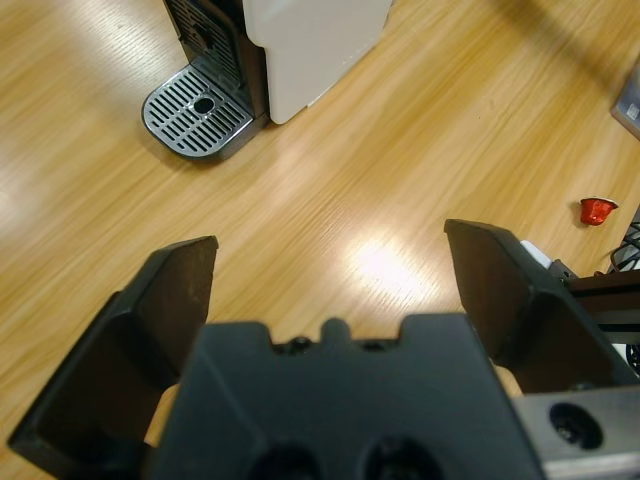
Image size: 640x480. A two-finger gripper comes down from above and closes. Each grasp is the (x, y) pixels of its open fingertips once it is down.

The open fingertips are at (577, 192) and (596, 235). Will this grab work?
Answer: Yes

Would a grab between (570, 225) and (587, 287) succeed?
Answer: No

